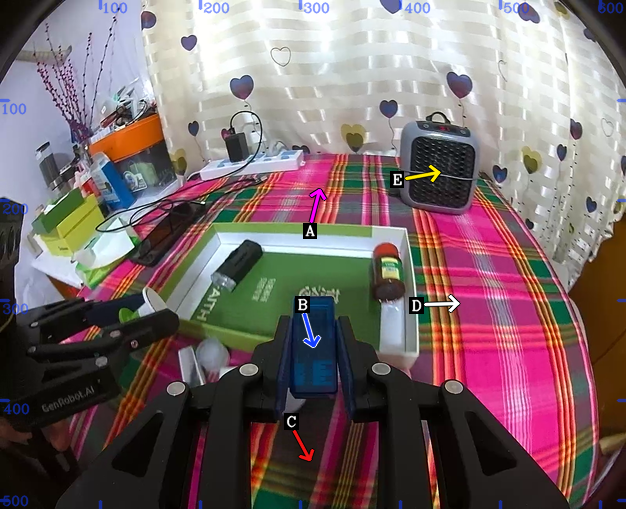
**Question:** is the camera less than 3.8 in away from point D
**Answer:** Nope

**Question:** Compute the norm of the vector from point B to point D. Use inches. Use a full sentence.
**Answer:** A straight line from point B to point D would be 7 in long.

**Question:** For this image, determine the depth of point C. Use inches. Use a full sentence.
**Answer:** From the lens, point C is about 5 in away.

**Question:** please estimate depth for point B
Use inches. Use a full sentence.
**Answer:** Measured from the camera, point B is 4 in away.

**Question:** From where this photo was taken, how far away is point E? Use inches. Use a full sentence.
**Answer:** The distance from the camera to point E is 11 in.

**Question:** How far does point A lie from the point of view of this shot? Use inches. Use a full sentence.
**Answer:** Point A is at a depth of 16 in.

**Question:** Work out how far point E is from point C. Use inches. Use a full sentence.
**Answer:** Measured in 3D, the distance from point E to point C is 14 in.

